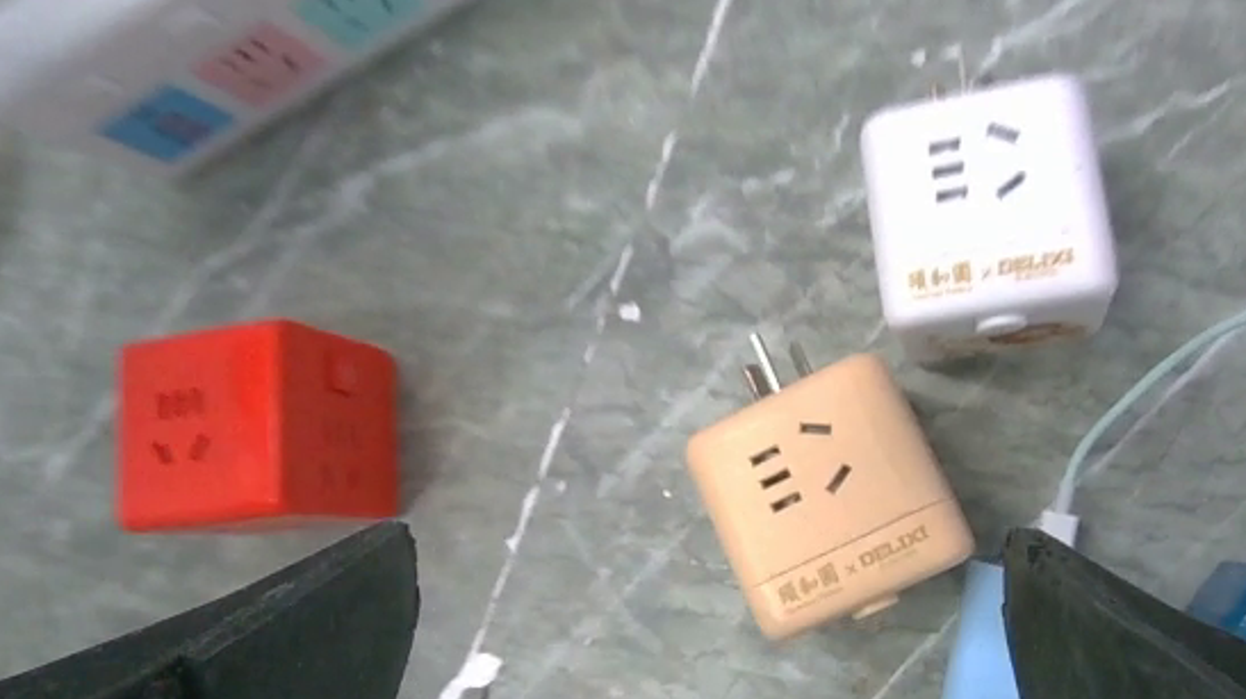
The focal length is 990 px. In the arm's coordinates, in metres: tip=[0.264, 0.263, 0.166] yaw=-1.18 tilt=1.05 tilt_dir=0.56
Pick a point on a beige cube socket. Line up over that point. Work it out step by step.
Beige cube socket: at (814, 470)
Going straight down, the gripper lands at: (835, 559)
Offset right in the image ≈ -0.005 m
Offset up in the image ≈ 0.023 m
Image right, in the arm's axes = (cos(yaw), sin(yaw)) = (cos(-1.18), sin(-1.18)) = (0.381, -0.925)
Image up, in the arm's axes = (-sin(yaw), cos(yaw)) = (0.925, 0.381)
Move = offset right * image right + offset up * image up = -0.005 * (0.381, -0.925) + 0.023 * (0.925, 0.381) = (0.019, 0.013) m
New position = tip + move = (0.264, 0.263) + (0.019, 0.013) = (0.283, 0.276) m
Length of the move = sqrt(0.019^2 + 0.013^2) = 0.023 m
Lined up to begin with (within 0.02 m)? 0.023 >= 0.02, so no
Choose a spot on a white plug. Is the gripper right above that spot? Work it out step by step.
White plug: at (982, 162)
Going straight down, the gripper lands at: (835, 559)
Offset right in the image ≈ 0.039 m
Offset up in the image ≈ 0.097 m
Image right, in the arm's axes = (cos(yaw), sin(yaw)) = (cos(-1.18), sin(-1.18)) = (0.381, -0.925)
Image up, in the arm's axes = (-sin(yaw), cos(yaw)) = (0.925, 0.381)
Move = offset right * image right + offset up * image up = 0.039 * (0.381, -0.925) + 0.097 * (0.925, 0.381) = (0.105, 0.001) m
New position = tip + move = (0.264, 0.263) + (0.105, 0.001) = (0.369, 0.264) m
Length of the move = sqrt(0.105^2 + 0.001^2) = 0.105 m
Lined up (within 0.02 m)? 0.105 >= 0.02, so no
